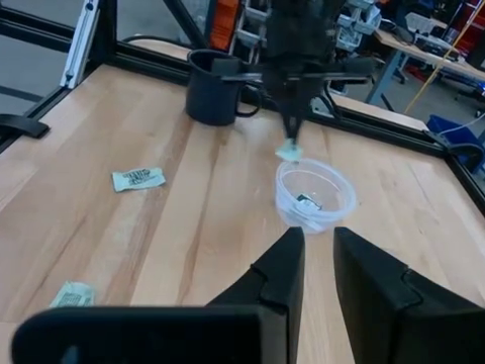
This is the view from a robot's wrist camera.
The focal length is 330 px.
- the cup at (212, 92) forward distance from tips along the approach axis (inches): 16
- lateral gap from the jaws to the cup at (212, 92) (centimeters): left: 12
